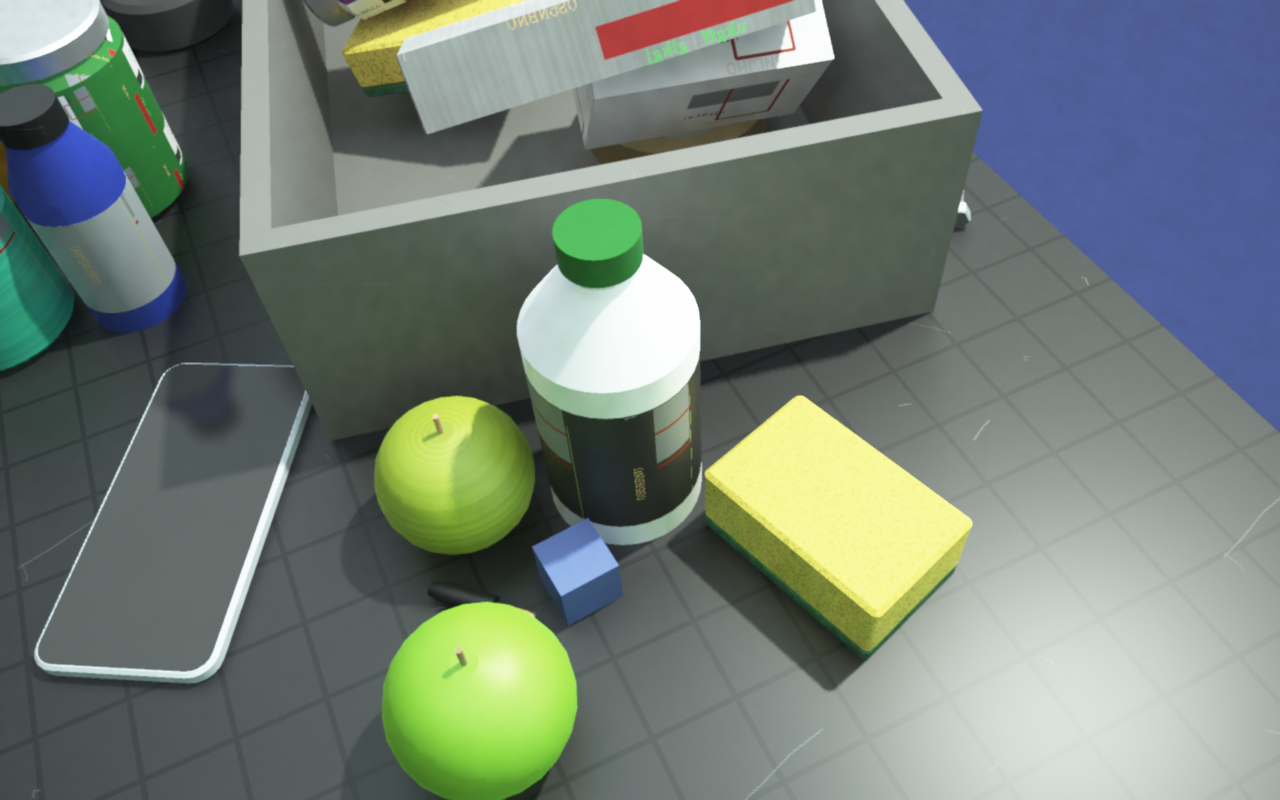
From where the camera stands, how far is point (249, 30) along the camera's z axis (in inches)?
19.36

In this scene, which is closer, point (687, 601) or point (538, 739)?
point (538, 739)

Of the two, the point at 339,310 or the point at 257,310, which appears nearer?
the point at 339,310

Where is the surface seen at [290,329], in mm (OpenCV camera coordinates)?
(-144, -29, 431)

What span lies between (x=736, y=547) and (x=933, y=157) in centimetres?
18.4

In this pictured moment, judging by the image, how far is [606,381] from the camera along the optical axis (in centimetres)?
36.4

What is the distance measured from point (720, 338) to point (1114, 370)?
18.6cm

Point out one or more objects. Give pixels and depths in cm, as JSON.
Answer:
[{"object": "bottle", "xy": [614, 378], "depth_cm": 36.3}, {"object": "cube", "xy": [578, 571], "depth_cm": 41.1}]

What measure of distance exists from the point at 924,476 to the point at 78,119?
0.451 metres

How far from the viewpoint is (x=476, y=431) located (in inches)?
16.34

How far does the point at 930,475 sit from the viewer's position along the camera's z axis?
0.461 m

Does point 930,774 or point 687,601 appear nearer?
point 930,774

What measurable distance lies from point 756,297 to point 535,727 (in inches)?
8.81

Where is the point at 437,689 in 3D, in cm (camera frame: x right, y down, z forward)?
(-6.7, 9.6, 34.6)

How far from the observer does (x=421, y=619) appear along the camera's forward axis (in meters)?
0.431

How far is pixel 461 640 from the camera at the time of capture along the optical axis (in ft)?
1.167

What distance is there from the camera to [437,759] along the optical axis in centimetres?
34.3

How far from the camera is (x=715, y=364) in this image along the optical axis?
50.6 cm
